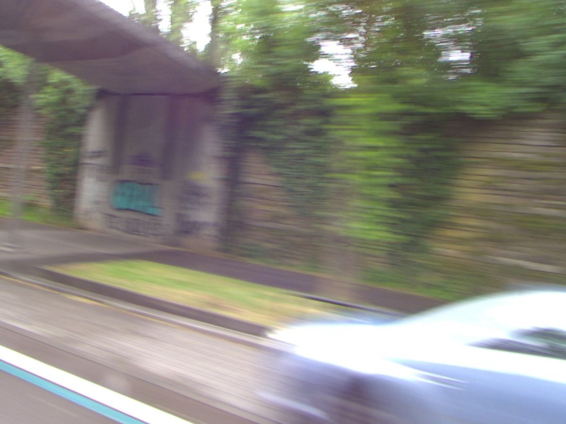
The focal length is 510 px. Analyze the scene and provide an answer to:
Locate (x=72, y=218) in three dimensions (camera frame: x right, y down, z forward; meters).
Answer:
(-7.22, 0.23, 16.69)

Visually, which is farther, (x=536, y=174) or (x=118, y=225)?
(x=118, y=225)

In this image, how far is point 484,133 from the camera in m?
12.0

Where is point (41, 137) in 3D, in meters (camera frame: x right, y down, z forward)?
(-9.13, -2.72, 18.22)

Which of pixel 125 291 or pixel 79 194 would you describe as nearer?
pixel 125 291

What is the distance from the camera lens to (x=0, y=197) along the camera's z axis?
18551 mm

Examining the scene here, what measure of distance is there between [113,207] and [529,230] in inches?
438

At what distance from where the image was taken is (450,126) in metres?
12.3

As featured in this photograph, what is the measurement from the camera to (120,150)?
15481 mm

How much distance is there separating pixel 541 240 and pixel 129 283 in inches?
331

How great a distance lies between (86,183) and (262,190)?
6.41 metres

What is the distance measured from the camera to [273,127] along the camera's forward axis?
14.1 meters

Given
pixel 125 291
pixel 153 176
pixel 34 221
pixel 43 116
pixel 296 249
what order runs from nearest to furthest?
1. pixel 125 291
2. pixel 296 249
3. pixel 153 176
4. pixel 34 221
5. pixel 43 116

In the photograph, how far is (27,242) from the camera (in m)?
11.8

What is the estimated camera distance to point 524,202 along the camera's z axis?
11.5 meters

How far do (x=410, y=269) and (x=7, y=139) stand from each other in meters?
15.9

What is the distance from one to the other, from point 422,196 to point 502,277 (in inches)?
91.8

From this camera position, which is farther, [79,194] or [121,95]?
[79,194]

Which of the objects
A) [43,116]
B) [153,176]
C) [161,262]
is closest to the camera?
[161,262]

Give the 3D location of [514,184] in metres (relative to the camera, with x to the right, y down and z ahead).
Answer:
(4.88, -0.56, 11.67)

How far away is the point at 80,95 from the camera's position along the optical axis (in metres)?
16.5

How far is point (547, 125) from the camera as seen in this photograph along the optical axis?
38.1ft

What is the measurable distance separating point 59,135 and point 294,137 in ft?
30.6
